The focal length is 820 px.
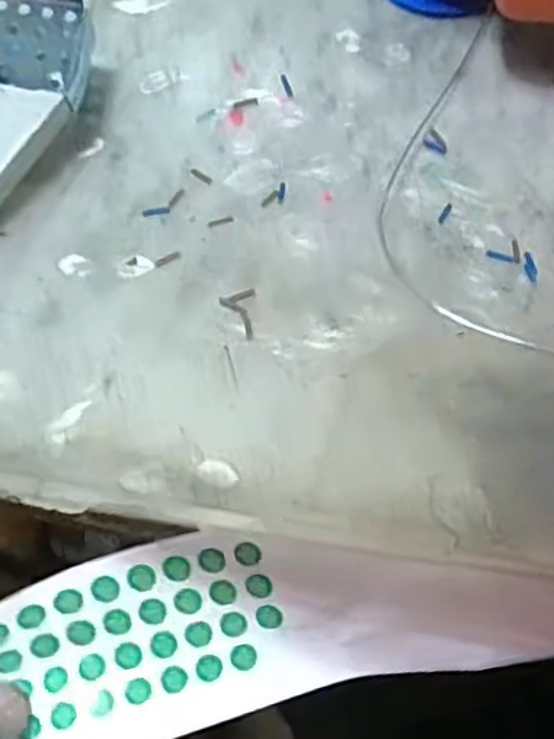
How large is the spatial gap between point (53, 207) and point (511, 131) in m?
0.191

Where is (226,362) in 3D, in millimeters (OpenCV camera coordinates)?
(-16, -1, 279)

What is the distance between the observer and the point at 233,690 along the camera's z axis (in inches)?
11.22

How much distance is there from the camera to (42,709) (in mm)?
278

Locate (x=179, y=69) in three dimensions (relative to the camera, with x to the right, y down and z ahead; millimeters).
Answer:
(-41, -129, 384)

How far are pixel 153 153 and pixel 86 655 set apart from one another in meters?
0.204

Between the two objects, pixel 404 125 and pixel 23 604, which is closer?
pixel 23 604

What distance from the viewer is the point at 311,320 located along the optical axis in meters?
0.294

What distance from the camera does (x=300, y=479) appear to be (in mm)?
242

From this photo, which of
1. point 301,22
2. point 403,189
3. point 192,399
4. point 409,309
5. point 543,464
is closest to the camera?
point 543,464

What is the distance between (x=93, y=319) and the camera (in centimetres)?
29.7

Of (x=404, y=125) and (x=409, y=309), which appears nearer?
(x=409, y=309)

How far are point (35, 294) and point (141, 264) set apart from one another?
4.0 cm

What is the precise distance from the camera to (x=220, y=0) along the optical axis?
15.84 inches

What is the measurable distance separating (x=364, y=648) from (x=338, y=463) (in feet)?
0.266

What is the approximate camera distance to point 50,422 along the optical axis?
0.886ft

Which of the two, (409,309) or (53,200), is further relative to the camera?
(53,200)

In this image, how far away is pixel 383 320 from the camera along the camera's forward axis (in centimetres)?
29.5

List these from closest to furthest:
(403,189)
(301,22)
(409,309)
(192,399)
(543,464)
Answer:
(543,464) → (192,399) → (409,309) → (403,189) → (301,22)

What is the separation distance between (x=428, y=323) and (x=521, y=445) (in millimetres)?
64

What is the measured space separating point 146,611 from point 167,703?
0.111 ft

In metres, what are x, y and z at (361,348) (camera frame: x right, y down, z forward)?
(0.030, -0.006, 0.284)

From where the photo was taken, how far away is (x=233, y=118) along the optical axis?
36.9 cm
